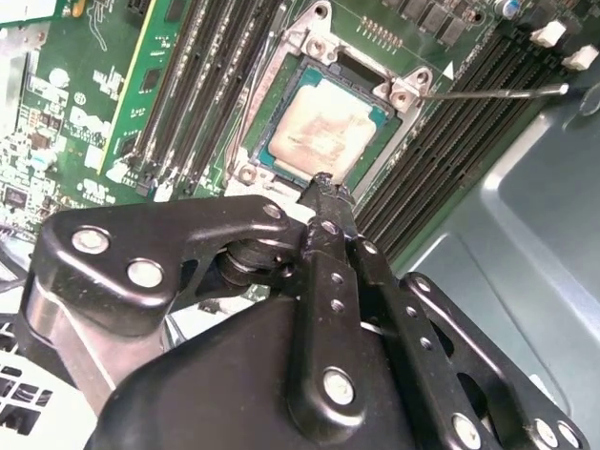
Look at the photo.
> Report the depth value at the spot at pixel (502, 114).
I'd estimate 18.9 cm.
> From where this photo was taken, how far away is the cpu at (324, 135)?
Roughly 18.4 cm from the viewpoint.
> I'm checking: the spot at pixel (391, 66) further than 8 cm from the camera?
yep
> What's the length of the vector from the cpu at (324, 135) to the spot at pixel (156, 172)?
Looks like 8.7 cm.
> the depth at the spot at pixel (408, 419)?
I'd estimate 7.1 cm.
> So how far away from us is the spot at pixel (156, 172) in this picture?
It's about 19.2 cm away.
